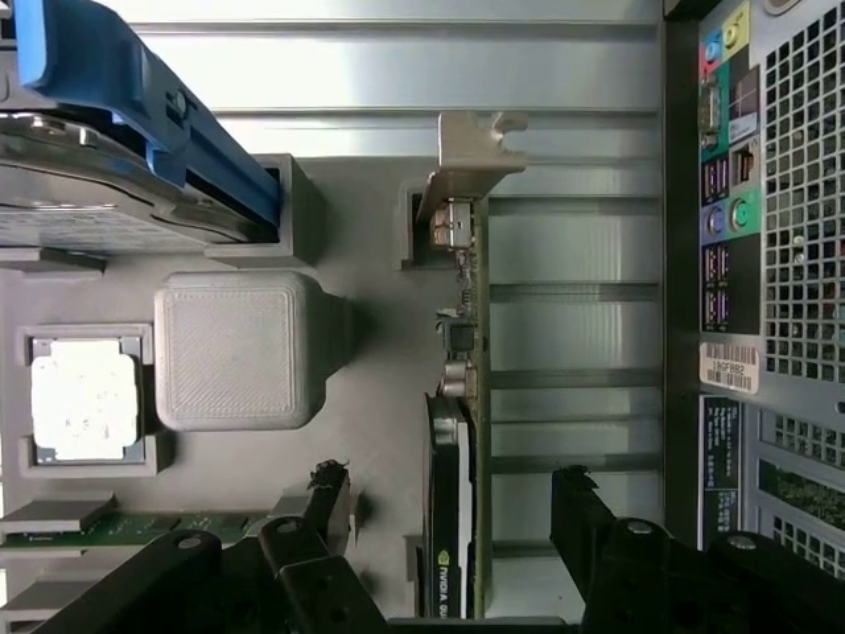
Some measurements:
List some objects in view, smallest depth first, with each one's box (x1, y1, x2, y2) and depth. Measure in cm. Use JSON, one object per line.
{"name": "gray plastic box", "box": [154, 271, 347, 431], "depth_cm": 9.1}
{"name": "hard drive", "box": [0, 112, 276, 255], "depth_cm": 10.6}

